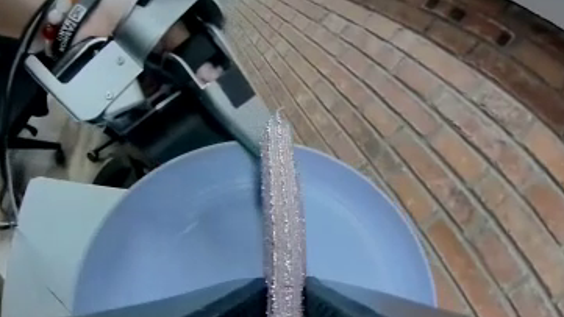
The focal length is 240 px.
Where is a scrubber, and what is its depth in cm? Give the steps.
Position in the image: (282, 228)
Endpoints: (263, 238), (305, 237)
Apparent size = √((305 - 263)² + (238 - 237)²) = 42 px
Real size ≈ 2.0 cm
Depth = focal length · real size / apparent size = 240 · 2.0 / 42 = 11.4 cm
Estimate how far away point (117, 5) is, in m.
0.117
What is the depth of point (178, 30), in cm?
13.5
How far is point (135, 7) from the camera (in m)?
0.105
